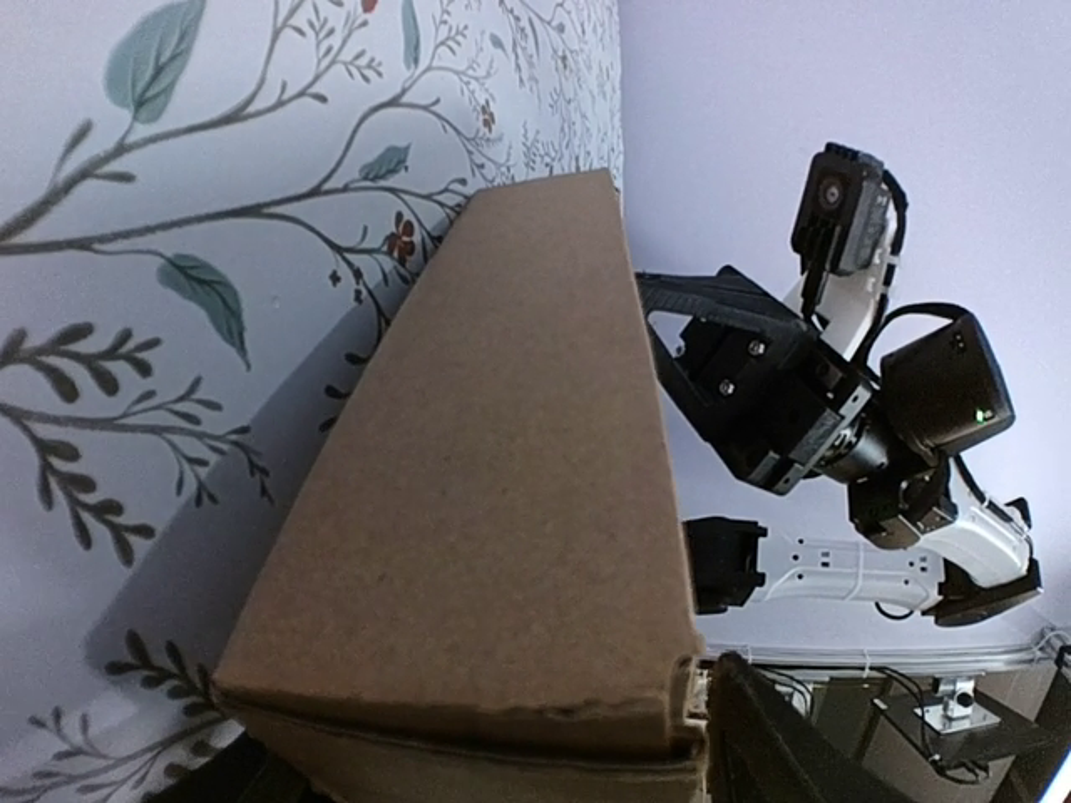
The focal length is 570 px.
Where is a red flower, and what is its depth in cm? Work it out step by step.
Pixel: (399, 241)
Edges: (400, 211), (400, 265)
Apparent size = 265 − 211 = 54 px
True size ≈ 1.5 cm
Depth = focal length × true size / apparent size = 570 × 1.5 / 54 = 15.8 cm
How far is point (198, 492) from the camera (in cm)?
8.5
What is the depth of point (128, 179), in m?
0.07
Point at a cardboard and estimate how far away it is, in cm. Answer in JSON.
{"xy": [466, 628], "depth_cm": 5.7}
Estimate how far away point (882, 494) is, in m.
0.29
